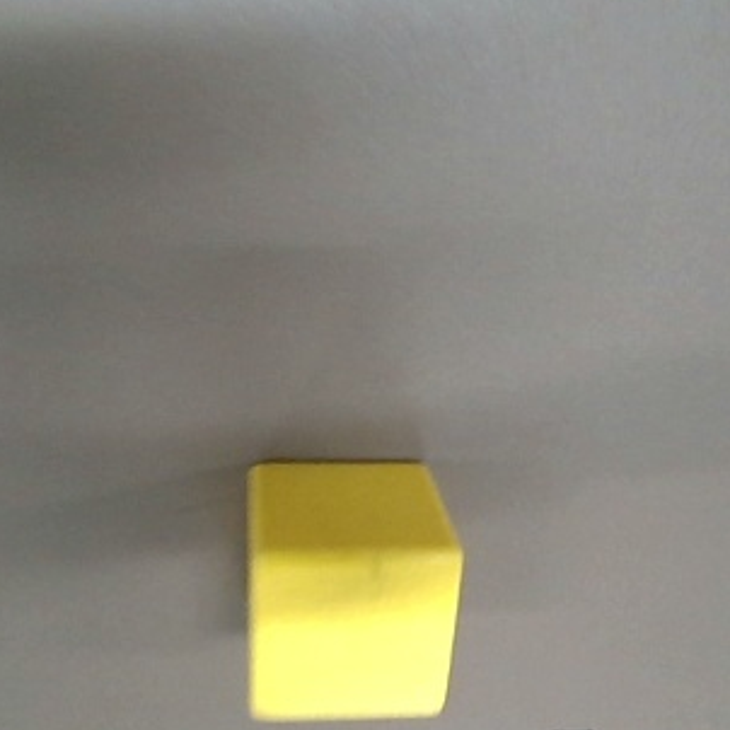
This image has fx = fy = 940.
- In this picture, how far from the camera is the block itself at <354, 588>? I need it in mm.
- Close to 215 mm.
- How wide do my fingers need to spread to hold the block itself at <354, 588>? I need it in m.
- Probably around 0.049 m.
